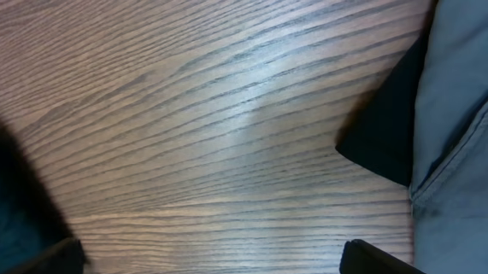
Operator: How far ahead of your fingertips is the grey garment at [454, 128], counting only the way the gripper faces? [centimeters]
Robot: 7.6 cm
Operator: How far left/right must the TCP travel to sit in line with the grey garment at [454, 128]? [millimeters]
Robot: right: 137 mm
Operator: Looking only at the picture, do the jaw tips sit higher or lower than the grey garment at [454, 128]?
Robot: lower
